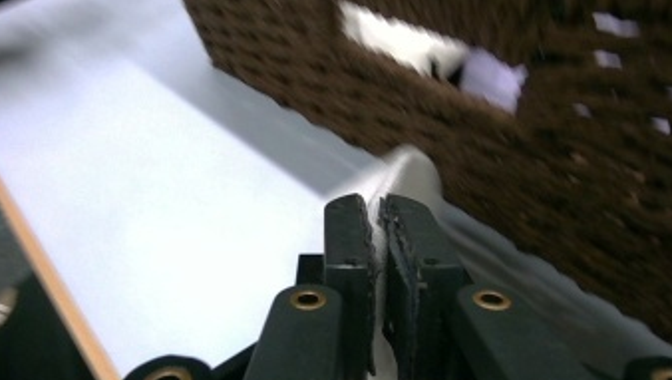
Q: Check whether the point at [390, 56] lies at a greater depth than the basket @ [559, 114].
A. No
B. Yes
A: B.
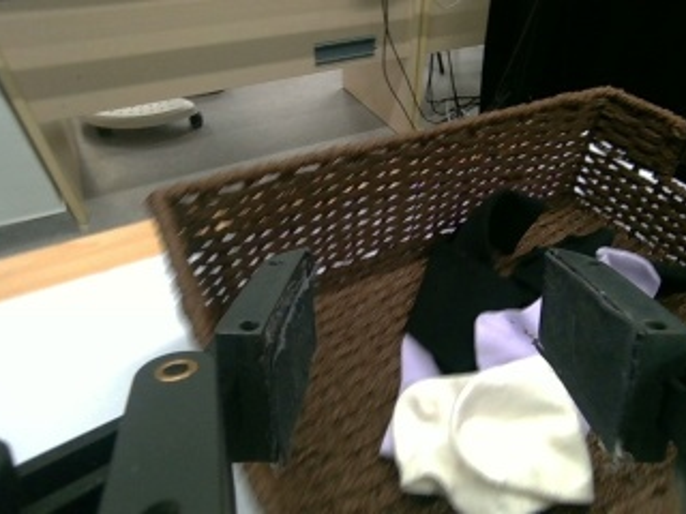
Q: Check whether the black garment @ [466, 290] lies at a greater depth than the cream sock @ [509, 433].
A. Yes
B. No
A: A.
